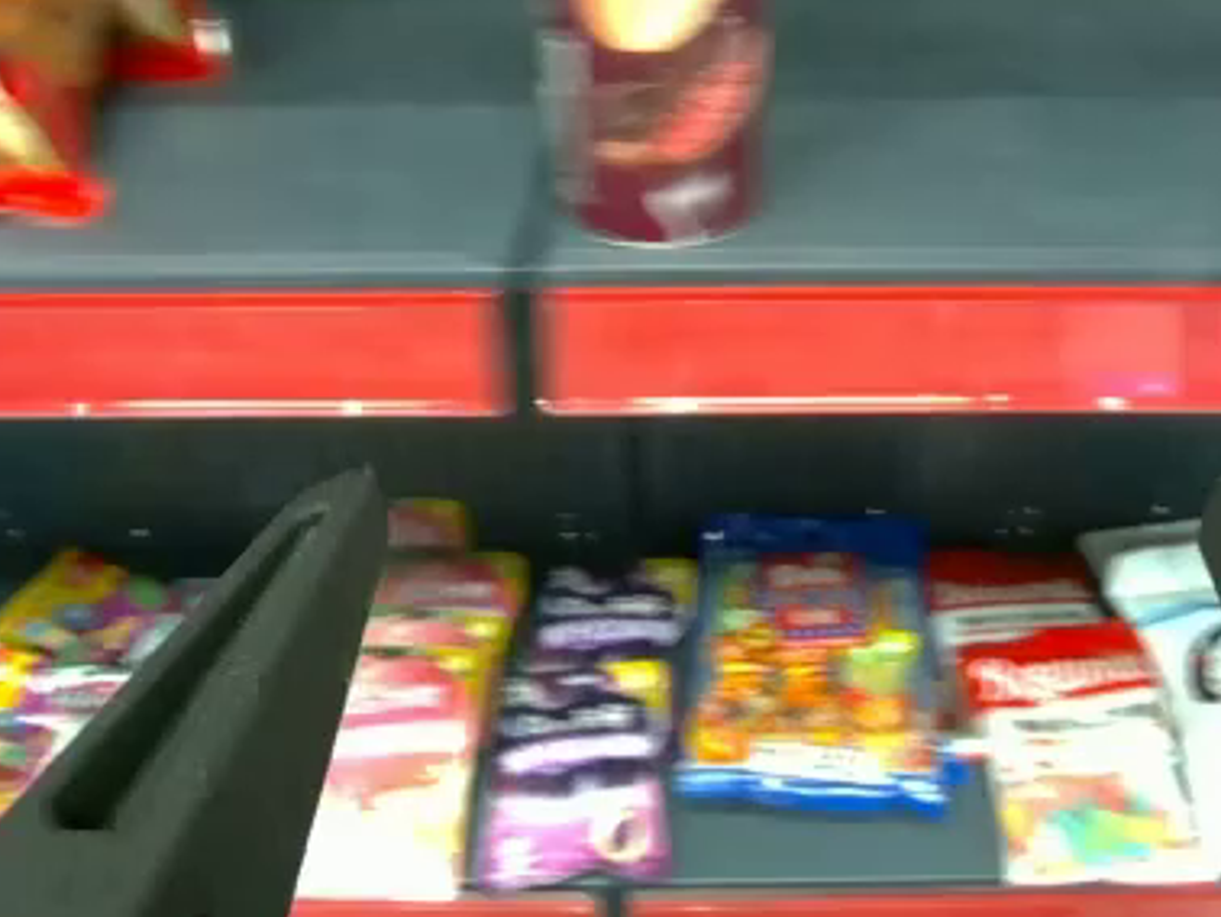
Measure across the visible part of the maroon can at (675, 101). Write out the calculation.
Real size ≈ 6.6 cm
Opposite edges: (550, 101), (763, 101)
Apparent size = 763 - 550 = 213 px
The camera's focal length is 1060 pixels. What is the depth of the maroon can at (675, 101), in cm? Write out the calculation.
Distance from the camera = focal length · real size / apparent size = 1060 · 6.6 / 213 = 32.8 cm
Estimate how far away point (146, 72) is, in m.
0.463
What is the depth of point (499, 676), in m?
0.723
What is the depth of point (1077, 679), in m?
0.678
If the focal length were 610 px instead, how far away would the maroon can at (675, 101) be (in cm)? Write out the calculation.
Distance from the camera = focal length · real size / apparent size = 610 · 6.6 / 213 = 18.9 cm
